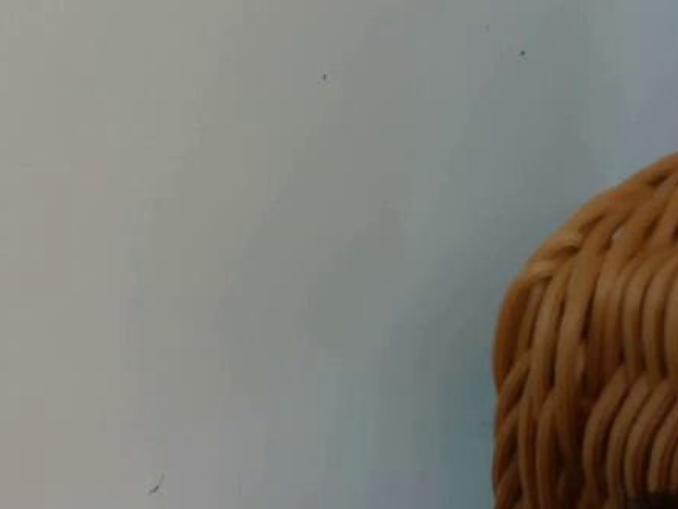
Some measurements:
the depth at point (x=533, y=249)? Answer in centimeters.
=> 37.8
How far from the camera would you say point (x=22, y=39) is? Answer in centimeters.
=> 22.2
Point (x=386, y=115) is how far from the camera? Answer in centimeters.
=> 30.7
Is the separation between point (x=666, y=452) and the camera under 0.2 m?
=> yes
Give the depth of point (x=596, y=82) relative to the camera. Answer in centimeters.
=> 39.3
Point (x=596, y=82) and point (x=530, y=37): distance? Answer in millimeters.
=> 54
